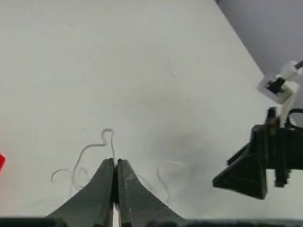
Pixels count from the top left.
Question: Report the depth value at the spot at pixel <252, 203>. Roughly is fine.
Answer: roughly 63 centimetres

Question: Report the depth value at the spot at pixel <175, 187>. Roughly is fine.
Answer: roughly 58 centimetres

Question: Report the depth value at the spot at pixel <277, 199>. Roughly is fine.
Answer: roughly 66 centimetres

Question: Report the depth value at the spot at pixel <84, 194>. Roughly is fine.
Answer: roughly 9 centimetres

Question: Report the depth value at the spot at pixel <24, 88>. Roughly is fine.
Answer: roughly 55 centimetres

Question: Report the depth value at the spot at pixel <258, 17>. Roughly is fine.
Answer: roughly 91 centimetres

